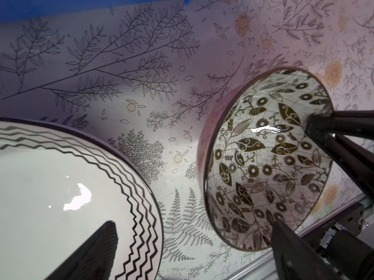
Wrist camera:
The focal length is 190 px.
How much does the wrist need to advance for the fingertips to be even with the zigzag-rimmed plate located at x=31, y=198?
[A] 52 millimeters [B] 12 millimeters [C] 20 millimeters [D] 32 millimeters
A
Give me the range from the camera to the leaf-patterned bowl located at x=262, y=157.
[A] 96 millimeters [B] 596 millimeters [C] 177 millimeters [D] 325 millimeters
C
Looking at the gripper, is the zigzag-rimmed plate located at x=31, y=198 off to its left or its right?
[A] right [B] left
B
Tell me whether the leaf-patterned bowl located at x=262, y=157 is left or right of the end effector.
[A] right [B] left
A
